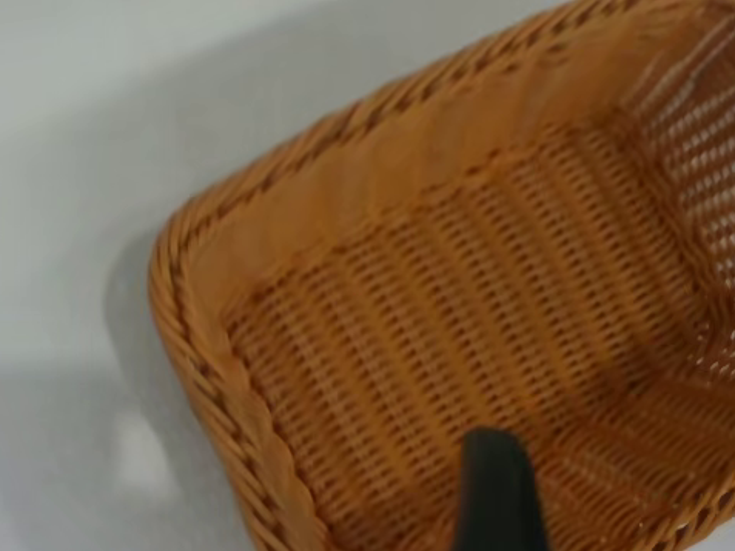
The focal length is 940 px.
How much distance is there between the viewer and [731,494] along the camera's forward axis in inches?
15.11

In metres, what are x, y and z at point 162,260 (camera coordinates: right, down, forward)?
(-0.068, -0.005, 0.313)

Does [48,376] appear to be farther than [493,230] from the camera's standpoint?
No

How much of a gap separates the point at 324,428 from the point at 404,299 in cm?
6.9

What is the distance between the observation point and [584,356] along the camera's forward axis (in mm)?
454

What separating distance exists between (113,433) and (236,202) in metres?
0.12

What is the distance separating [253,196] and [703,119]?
236 millimetres

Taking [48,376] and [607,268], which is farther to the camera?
[607,268]

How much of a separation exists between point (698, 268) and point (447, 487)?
0.557 feet

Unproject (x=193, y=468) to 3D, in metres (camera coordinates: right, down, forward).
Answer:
(-0.074, 0.082, 0.398)

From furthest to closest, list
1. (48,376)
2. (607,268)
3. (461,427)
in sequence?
(607,268) > (461,427) > (48,376)

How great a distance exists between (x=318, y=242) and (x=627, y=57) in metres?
0.17

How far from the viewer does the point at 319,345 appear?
1.351 feet

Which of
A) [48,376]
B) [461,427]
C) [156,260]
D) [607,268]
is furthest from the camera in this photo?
[607,268]

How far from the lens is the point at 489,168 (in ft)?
1.47

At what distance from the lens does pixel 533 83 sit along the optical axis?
407mm

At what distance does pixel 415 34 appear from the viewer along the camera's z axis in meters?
0.46

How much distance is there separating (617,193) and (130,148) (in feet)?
0.77

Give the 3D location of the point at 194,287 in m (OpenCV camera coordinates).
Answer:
(-0.060, 0.004, 0.326)

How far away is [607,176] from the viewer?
473 millimetres

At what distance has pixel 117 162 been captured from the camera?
0.41 metres

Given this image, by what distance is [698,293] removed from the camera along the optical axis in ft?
1.56

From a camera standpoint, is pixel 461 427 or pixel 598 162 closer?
pixel 461 427
